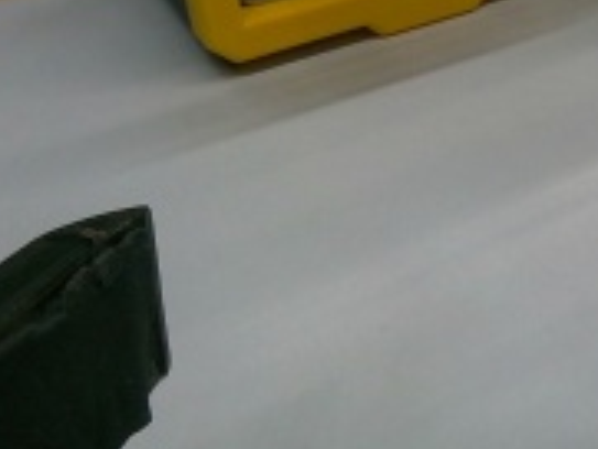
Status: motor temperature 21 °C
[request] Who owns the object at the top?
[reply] I can't tell from the photo who owns it.
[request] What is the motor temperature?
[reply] The motor temperature is 21 °C.
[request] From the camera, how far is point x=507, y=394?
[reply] 18.2 cm or so.
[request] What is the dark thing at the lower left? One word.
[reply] Gripper
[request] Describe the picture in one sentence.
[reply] A dark, worn-looking gripper finger reaches in at the lower left over a pale surface, with part of a yellow object at the top edge.
